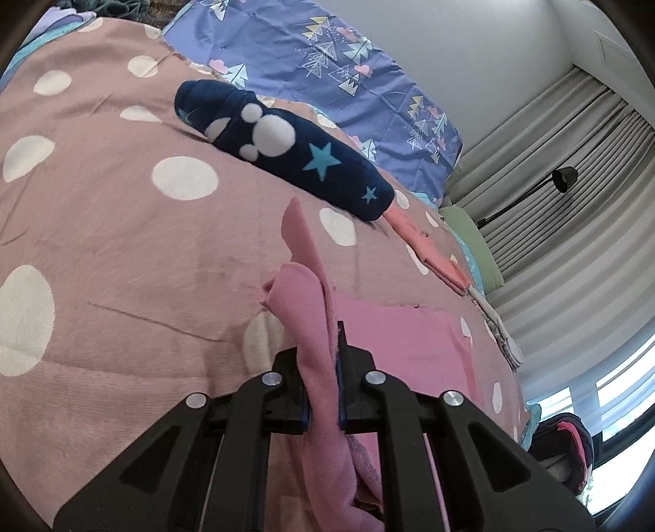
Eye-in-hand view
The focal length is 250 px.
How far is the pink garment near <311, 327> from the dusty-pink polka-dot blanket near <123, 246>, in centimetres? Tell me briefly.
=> Close to 14.2 cm.
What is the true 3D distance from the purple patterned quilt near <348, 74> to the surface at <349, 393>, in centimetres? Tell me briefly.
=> Roughly 104.5 cm in a straight line.
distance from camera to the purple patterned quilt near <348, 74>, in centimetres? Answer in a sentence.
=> I'd estimate 76.3 cm.
